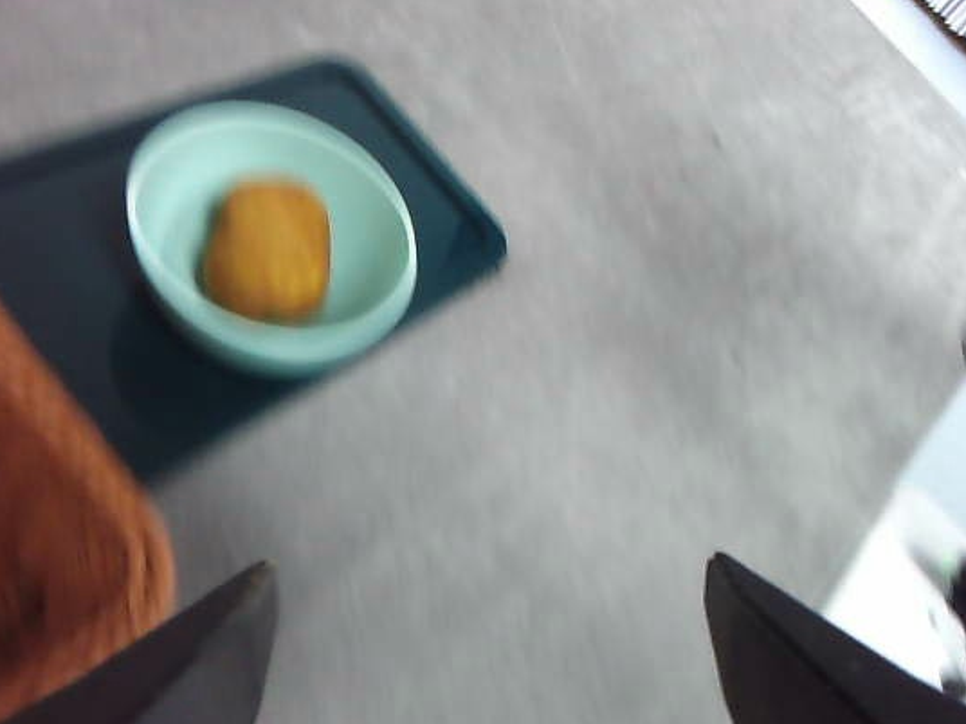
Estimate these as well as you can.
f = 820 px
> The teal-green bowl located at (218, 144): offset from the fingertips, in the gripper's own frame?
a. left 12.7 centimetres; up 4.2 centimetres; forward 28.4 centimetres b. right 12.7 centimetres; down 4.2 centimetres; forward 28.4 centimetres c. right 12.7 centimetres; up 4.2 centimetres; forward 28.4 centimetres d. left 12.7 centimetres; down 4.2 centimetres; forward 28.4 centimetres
a.
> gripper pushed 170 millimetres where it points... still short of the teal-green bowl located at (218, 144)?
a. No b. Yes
b.
